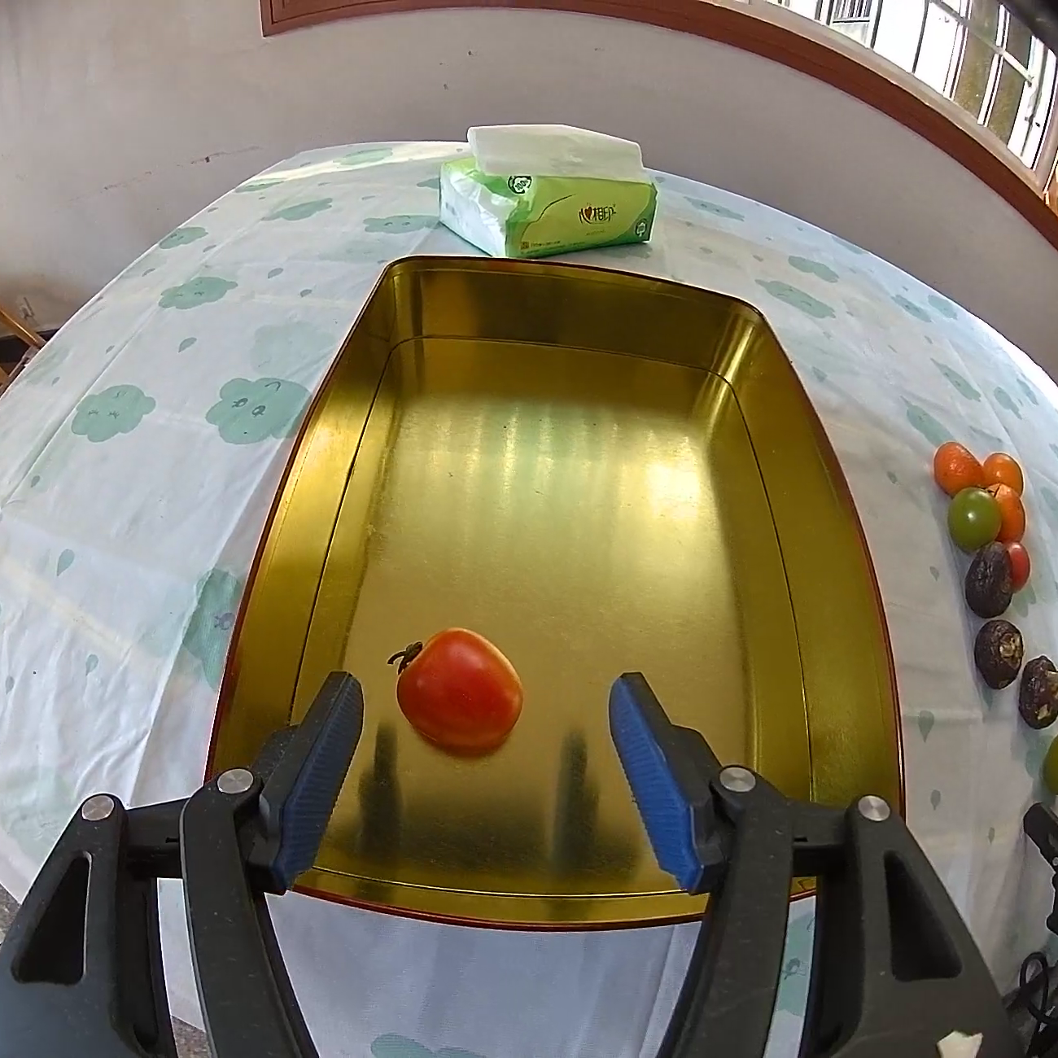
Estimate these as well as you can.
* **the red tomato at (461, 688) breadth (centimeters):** 3
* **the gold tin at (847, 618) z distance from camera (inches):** 5
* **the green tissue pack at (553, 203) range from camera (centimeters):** 26
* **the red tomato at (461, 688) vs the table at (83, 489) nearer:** red tomato
